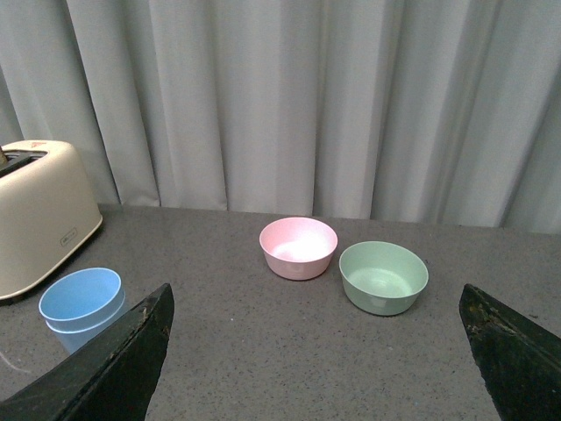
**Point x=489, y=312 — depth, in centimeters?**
roughly 8.6 cm

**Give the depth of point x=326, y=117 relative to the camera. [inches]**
roughly 24.3 in

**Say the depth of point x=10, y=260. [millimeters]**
roughly 464 mm

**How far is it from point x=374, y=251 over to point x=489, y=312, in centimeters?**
roughly 45.3 cm

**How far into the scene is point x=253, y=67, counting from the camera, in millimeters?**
roughly 558 mm

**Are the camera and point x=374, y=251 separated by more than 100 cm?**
no

